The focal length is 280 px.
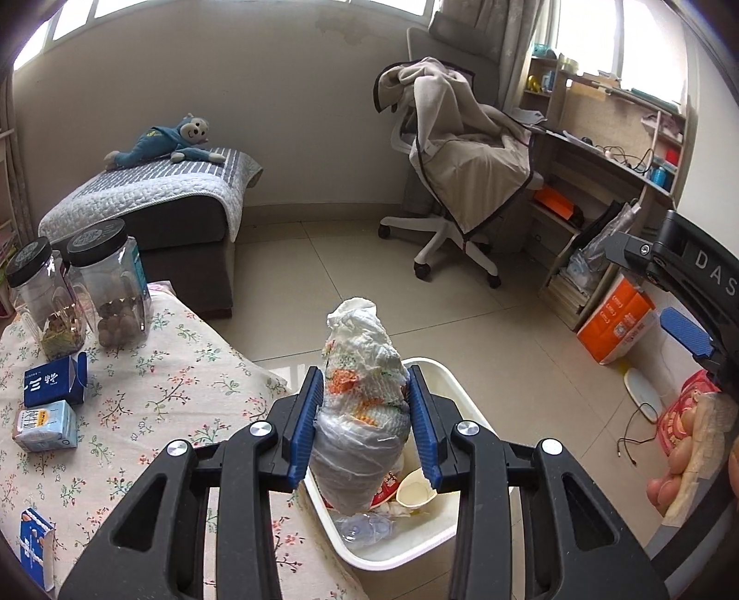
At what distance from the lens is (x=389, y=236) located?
1.28 metres

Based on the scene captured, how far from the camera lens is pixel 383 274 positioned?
1.03 metres

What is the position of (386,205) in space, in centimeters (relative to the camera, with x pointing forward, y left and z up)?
(138.9, -11.8, 51.2)

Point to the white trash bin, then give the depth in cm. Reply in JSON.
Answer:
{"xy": [444, 376], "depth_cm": 36.8}

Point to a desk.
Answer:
(598, 157)

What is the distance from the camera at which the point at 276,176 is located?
109.1 cm

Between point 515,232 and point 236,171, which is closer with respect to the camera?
point 236,171

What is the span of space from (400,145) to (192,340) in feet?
3.35

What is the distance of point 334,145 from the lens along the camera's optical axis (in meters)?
1.10

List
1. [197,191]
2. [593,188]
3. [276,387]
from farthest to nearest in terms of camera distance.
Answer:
[593,188] > [197,191] > [276,387]

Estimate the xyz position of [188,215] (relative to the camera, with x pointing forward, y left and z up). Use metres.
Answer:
(0.489, 0.363, 0.187)

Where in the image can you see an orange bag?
[619,319]

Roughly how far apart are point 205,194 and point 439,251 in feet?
3.37

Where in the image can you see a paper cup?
[416, 492]

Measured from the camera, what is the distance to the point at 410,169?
128.8cm

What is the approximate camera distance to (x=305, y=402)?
0.09m

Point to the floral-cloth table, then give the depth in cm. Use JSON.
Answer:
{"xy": [176, 393], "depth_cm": 27.3}

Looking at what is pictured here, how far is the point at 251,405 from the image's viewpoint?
29.0 cm

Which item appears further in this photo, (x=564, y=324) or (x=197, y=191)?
(x=564, y=324)

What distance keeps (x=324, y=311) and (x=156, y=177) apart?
0.59 m

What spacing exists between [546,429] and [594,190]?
1121mm

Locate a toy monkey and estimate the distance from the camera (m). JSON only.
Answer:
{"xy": [171, 143], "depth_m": 0.617}

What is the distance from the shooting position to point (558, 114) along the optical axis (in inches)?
41.11
